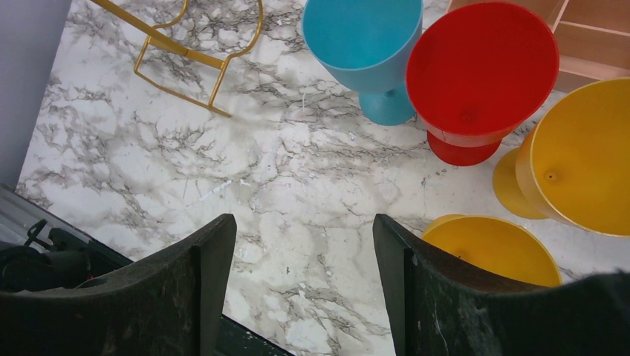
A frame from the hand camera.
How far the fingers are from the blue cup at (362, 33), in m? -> approximately 0.198 m
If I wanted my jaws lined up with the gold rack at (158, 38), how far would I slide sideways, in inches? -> left 7.4 in
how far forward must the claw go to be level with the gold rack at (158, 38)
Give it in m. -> approximately 0.305 m
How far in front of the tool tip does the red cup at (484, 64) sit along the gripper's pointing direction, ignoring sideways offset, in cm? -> approximately 12.3 cm
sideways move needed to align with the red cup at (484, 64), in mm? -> right 122 mm
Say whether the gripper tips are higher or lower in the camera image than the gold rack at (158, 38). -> lower
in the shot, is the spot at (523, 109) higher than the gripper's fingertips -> yes
